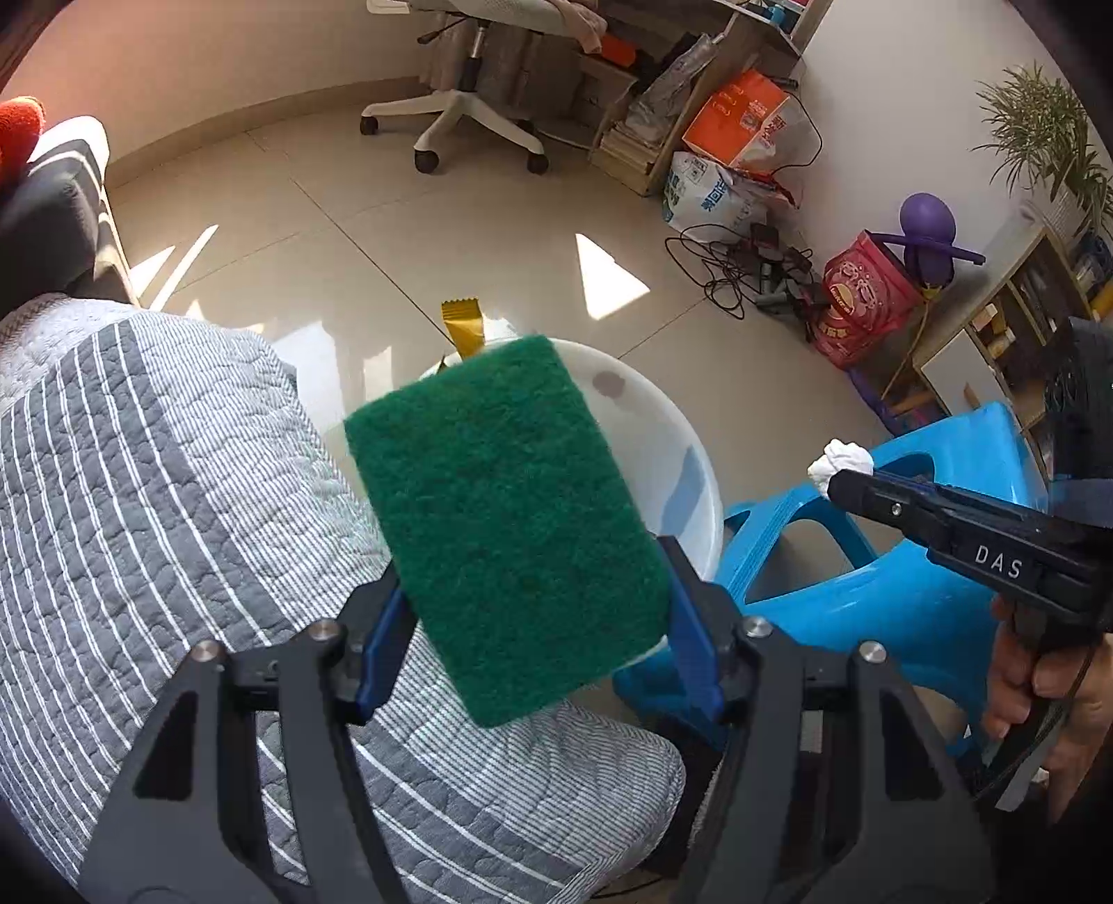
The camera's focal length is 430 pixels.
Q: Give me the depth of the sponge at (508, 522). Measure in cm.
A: 9.6
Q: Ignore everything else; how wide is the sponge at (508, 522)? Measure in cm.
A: 5.8
